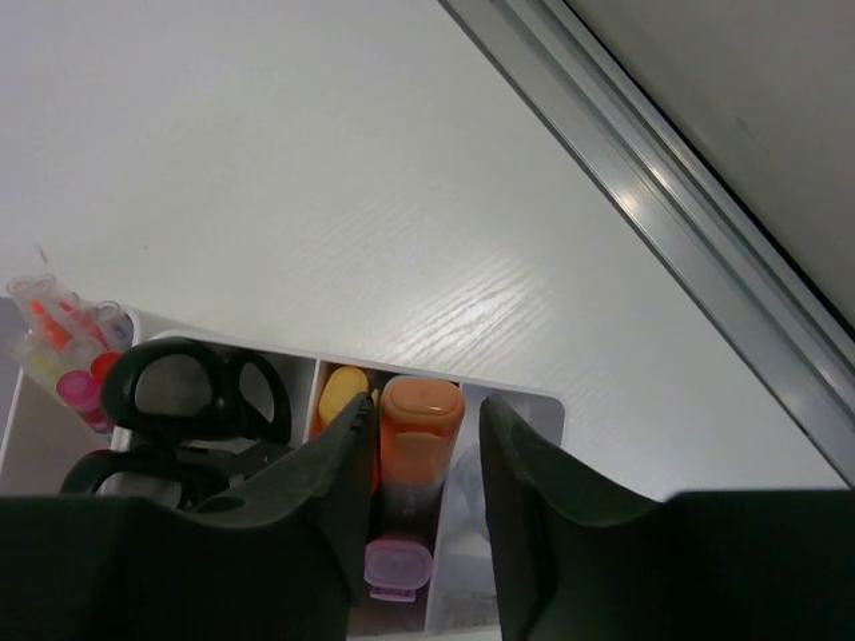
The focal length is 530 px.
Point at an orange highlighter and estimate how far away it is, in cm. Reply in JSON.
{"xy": [422, 410], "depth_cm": 12.8}
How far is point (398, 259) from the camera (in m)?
0.292
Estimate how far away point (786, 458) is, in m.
0.286
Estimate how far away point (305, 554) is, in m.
0.064
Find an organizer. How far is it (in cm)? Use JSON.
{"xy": [46, 440], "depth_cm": 18.0}
